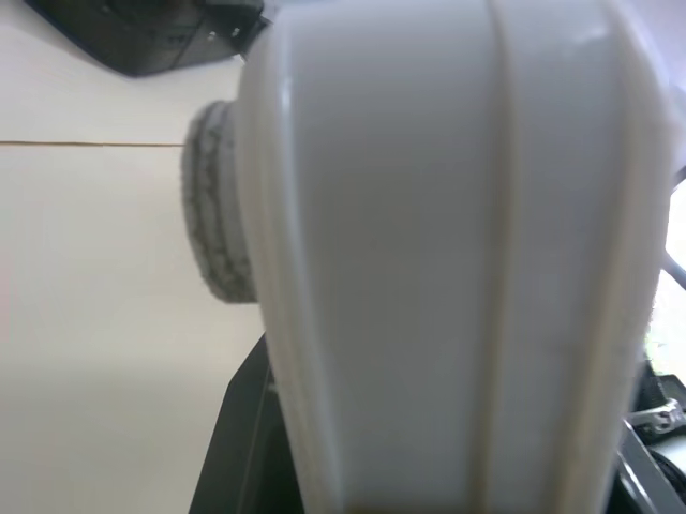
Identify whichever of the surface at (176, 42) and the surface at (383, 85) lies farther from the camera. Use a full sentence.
Comparing the surface at (176, 42) with the surface at (383, 85), the object at greater depth is the surface at (176, 42).

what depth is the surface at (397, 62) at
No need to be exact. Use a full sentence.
The surface at (397, 62) has a depth from the camera of 5 centimeters.

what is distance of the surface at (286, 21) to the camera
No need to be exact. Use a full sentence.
From where the picture was taken, the surface at (286, 21) is about 5 centimeters away.

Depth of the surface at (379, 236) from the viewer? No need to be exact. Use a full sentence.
From where the picture was taken, the surface at (379, 236) is about 5 centimeters away.

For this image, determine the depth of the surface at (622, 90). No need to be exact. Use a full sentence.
The camera sees the surface at (622, 90) at a depth of 5 centimeters.

